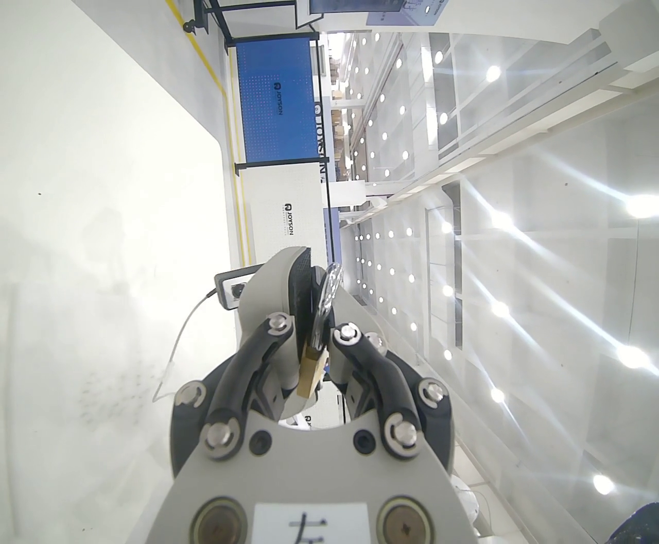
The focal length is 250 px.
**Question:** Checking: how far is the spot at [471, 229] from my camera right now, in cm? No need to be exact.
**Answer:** 544 cm

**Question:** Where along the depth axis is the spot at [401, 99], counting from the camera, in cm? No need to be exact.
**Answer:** 621 cm

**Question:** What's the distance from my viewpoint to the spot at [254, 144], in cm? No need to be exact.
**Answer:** 300 cm

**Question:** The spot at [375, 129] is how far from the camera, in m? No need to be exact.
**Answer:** 7.26 m

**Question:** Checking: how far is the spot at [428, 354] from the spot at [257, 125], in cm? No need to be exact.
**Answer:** 671 cm

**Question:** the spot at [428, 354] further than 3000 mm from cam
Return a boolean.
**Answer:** True

